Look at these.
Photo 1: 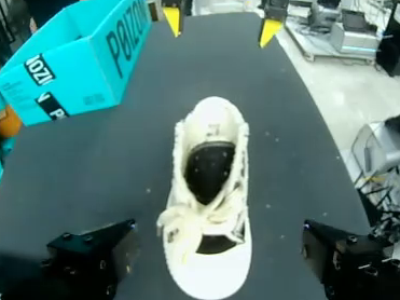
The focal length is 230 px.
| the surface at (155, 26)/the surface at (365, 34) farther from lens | the surface at (365, 34) |
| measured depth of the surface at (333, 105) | 1.357 metres |
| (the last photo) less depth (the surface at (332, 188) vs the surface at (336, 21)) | the surface at (332, 188) |
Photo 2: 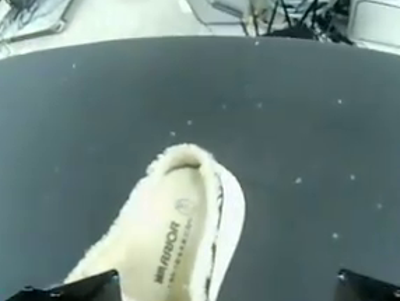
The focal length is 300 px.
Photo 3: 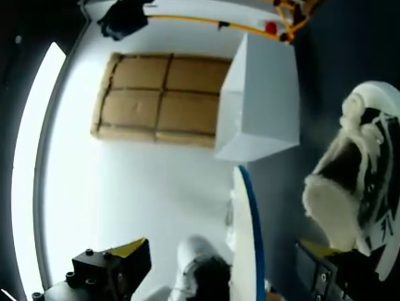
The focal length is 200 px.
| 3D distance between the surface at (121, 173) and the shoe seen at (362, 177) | 1.652 metres |
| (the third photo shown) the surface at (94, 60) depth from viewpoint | 1.714 metres |
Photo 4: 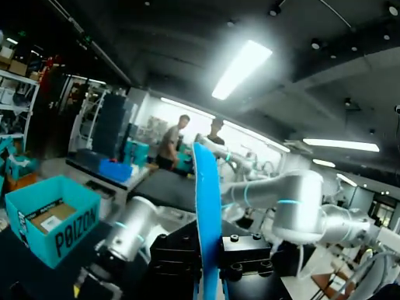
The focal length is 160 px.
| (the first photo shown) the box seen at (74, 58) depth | 0.324 metres |
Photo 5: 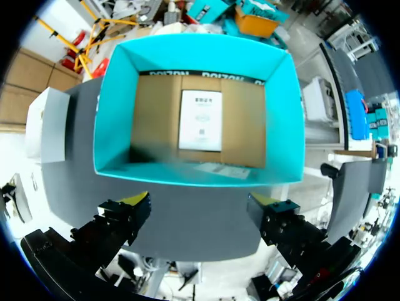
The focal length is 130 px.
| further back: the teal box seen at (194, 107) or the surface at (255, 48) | the teal box seen at (194, 107) |
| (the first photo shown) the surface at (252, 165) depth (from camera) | 0.319 metres |
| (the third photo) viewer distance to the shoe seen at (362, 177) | 0.120 metres |
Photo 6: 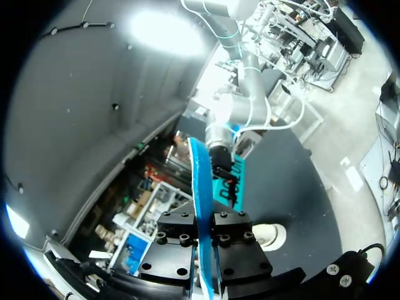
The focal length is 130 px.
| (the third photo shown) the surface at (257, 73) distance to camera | 0.419 metres |
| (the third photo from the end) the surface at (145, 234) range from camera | 0.423 metres |
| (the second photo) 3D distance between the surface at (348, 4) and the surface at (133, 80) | 0.864 metres |
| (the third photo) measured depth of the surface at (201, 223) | 1.543 metres |
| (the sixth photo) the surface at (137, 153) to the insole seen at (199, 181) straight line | 3.837 metres |
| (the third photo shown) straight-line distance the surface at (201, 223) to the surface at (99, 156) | 1.053 metres |
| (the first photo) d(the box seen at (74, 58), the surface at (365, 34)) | 2.141 metres |
